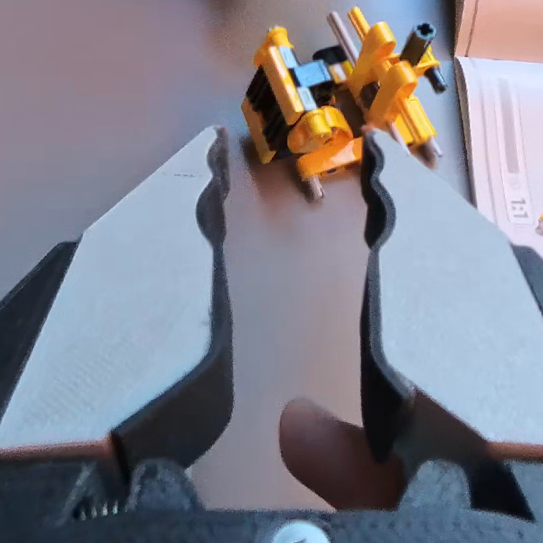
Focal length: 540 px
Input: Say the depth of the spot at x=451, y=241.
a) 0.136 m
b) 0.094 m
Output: b
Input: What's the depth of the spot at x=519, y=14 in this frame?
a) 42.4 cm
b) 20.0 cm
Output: b
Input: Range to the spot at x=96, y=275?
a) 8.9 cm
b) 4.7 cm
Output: a
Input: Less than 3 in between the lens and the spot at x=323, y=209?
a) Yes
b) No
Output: b
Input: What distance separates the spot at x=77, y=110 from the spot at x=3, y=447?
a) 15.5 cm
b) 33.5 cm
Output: a
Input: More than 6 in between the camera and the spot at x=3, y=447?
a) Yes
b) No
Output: b
